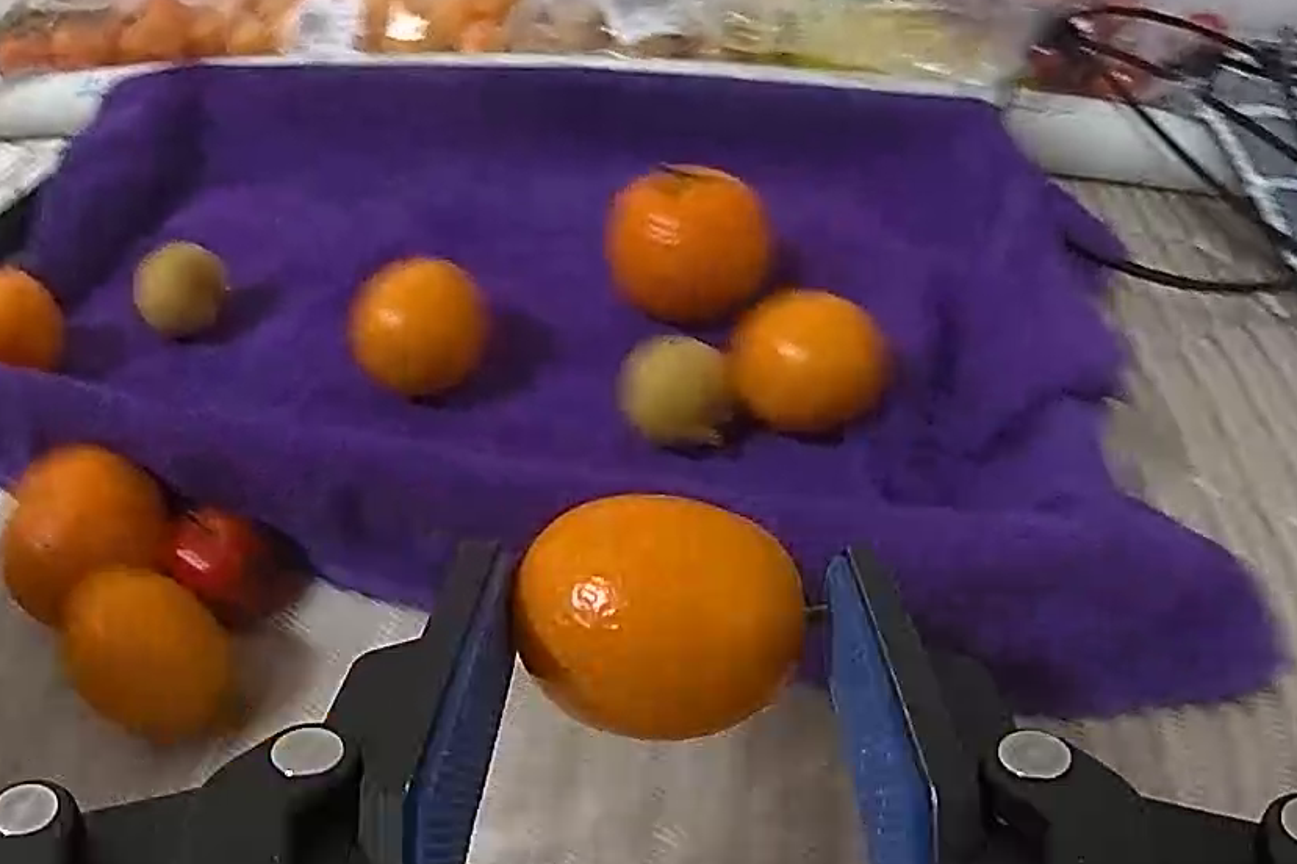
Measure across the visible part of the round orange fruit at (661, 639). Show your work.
Physical span ≈ 3.0 cm
Edges: (661, 496), (661, 741)
Span in pixels = 741 − 496 = 245 px
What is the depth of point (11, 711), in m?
0.159
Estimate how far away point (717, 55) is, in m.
0.372
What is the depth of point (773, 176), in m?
0.328
